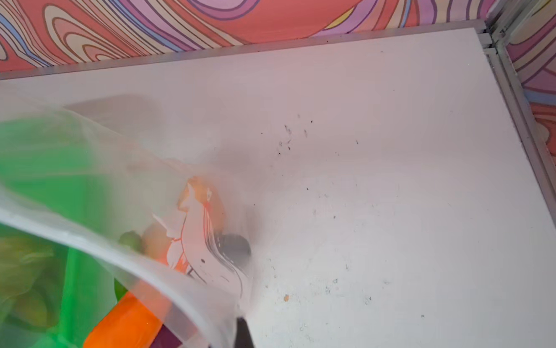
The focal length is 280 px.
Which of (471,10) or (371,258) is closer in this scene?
(371,258)

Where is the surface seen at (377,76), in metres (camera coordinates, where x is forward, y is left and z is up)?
(0.480, -0.152, 0.144)

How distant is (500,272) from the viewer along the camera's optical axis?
1.220ft

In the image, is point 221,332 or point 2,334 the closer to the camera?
point 221,332

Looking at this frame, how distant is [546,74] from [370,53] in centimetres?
24.0

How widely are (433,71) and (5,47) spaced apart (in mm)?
788

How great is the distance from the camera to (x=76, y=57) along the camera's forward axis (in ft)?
1.72

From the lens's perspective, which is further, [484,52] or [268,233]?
[484,52]

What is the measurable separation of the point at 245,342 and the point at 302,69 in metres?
0.47

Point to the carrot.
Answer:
(123,337)

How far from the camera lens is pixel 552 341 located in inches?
13.66

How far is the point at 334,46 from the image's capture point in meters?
0.51

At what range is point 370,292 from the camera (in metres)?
0.36

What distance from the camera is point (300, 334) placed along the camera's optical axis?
342 millimetres

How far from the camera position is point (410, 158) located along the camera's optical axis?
42.7cm

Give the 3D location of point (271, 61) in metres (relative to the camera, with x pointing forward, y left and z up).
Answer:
(0.500, 0.016, 0.185)

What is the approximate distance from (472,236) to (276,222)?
0.24 m

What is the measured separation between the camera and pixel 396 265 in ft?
1.23
